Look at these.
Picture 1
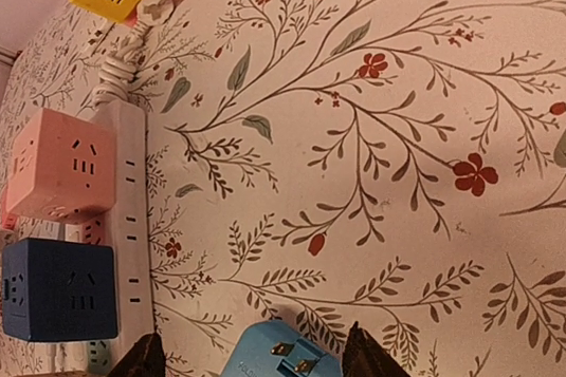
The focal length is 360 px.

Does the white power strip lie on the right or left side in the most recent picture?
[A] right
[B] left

B

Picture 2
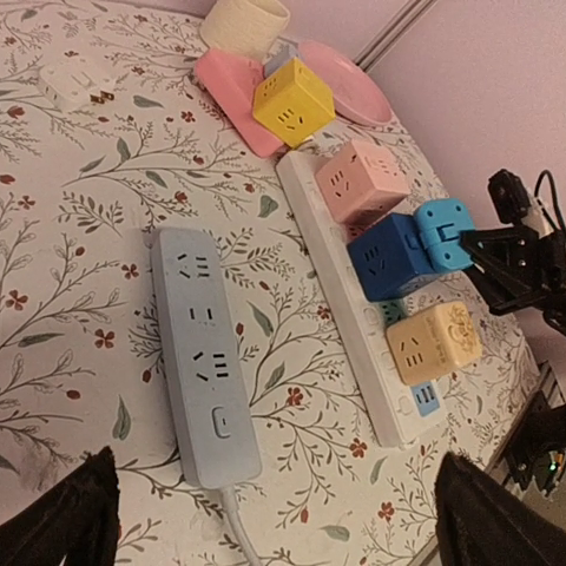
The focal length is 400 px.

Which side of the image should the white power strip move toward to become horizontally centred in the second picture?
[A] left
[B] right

A

